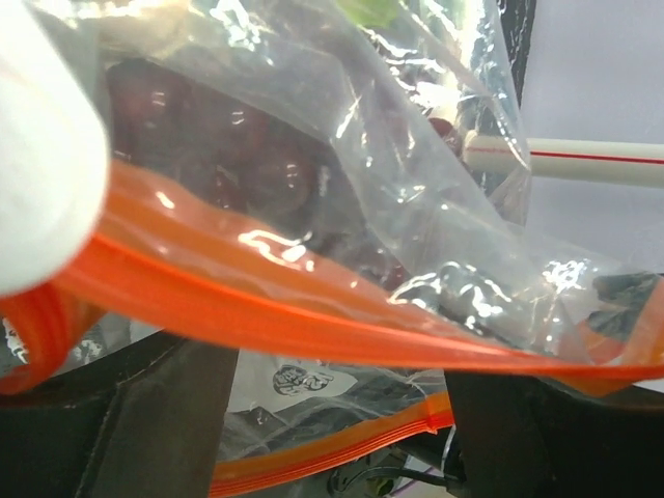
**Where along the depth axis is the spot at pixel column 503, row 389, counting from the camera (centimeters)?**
It's about 8.9cm away.

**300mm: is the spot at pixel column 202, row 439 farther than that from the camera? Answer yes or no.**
No.

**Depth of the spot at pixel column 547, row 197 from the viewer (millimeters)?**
Around 576mm.

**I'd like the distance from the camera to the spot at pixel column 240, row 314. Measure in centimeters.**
Its depth is about 8.2cm.

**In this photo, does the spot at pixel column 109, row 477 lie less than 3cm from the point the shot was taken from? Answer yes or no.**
No.

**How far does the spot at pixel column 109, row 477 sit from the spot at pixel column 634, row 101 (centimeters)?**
That's roughly 61.6cm.

